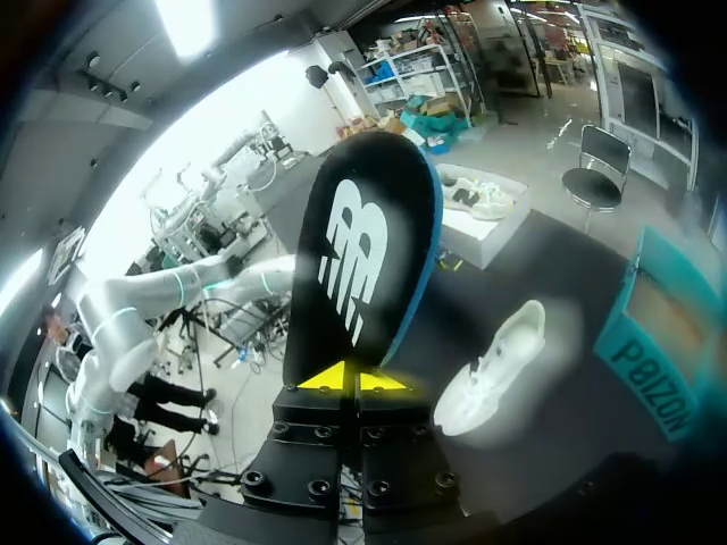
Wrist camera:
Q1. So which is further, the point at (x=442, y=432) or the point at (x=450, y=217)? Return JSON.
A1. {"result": "point at (x=450, y=217)"}

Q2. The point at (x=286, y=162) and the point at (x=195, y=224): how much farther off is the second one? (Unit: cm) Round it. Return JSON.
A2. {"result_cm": 119}

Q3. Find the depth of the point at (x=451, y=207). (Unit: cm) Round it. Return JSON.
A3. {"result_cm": 75}

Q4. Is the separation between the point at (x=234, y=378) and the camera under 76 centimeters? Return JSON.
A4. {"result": false}

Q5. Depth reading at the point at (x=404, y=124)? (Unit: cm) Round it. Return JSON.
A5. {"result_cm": 283}

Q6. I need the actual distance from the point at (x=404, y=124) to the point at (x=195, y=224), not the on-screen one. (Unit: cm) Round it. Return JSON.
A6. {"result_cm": 376}

